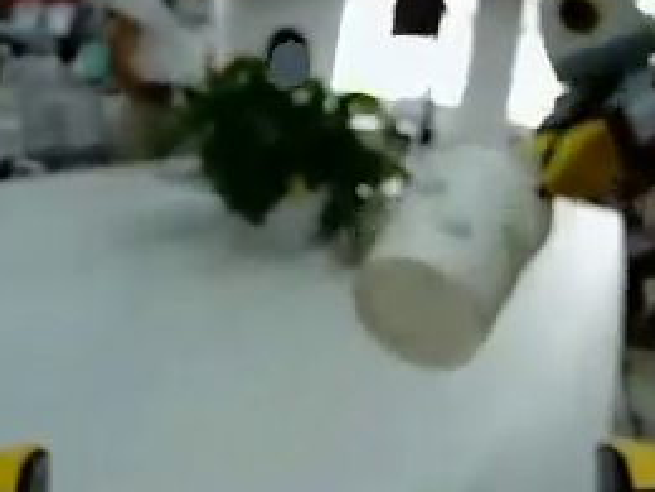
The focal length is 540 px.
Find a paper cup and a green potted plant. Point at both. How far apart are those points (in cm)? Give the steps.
Paper cup: at (452, 248), depth ≈ 18.5 cm
Green potted plant: at (268, 140), depth ≈ 77.4 cm
Difference across the image ≈ 17.2 cm
Depth difference = 77.4 - 18.5 = 58.9 cm
Distance = √(difference across the image² + depth difference²) = √(17.2² + 58.9²) = 61.4 cm
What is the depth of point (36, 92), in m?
2.41
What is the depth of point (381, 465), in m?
0.41
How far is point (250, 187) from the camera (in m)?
0.82
